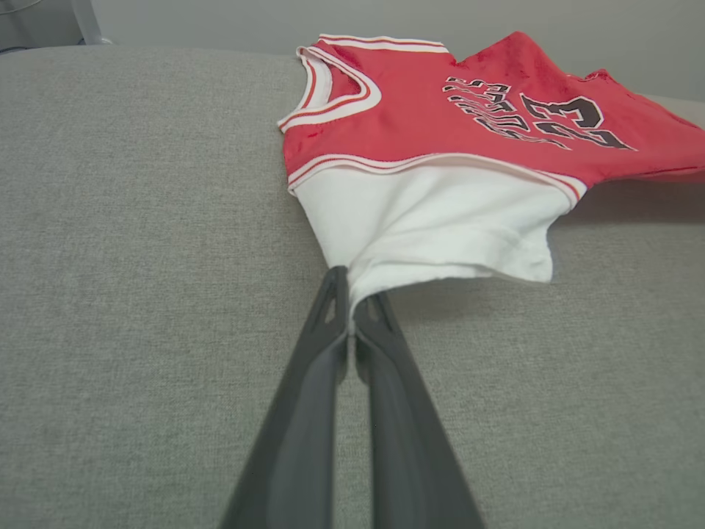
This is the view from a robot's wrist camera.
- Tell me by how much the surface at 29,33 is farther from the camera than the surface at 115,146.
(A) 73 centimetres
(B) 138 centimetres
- (A) 73 centimetres
